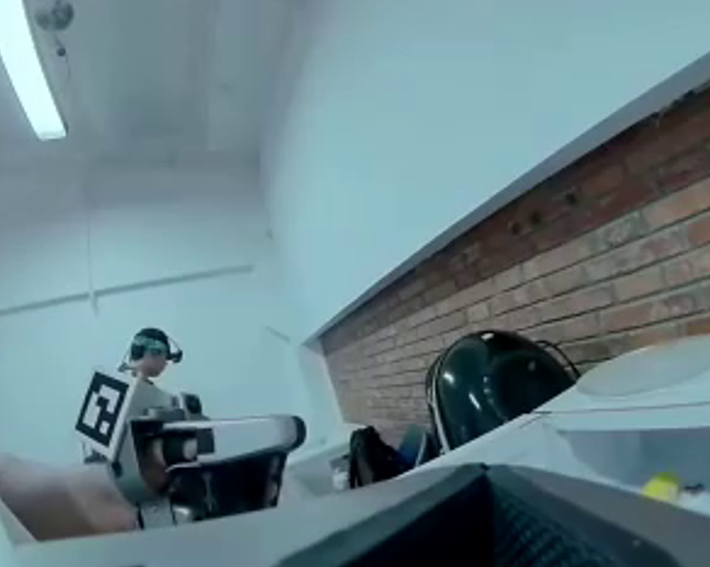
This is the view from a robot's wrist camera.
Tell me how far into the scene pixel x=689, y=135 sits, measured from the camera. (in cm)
41.9 cm
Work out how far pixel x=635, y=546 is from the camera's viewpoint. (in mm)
51 mm
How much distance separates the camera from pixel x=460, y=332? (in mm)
1166 mm
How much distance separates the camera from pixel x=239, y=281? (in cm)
299.0 cm
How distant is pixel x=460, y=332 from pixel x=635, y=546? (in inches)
45.5 in
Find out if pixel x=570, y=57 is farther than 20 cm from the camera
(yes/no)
Yes
